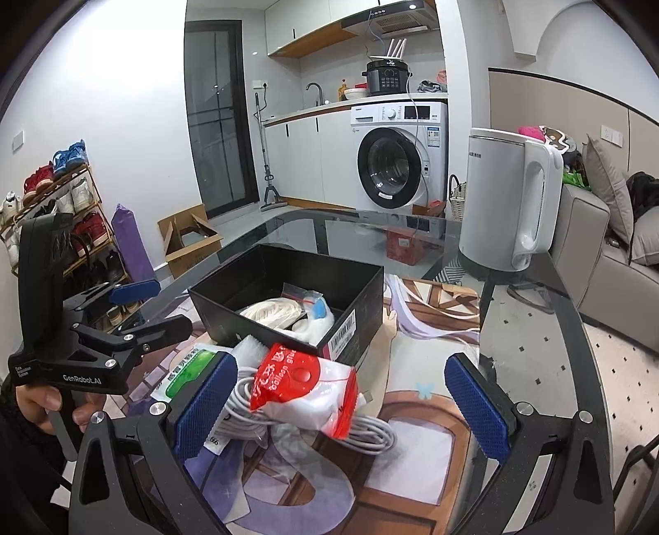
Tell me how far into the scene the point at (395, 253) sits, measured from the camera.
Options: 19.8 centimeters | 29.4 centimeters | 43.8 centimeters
43.8 centimeters
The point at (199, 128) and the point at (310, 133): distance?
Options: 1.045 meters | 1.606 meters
1.045 meters
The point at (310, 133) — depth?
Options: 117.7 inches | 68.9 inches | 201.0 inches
68.9 inches
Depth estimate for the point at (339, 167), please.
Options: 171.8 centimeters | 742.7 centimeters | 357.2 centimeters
171.8 centimeters
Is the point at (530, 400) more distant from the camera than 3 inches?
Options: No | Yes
Yes
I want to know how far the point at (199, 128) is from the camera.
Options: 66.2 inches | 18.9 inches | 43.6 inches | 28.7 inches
66.2 inches
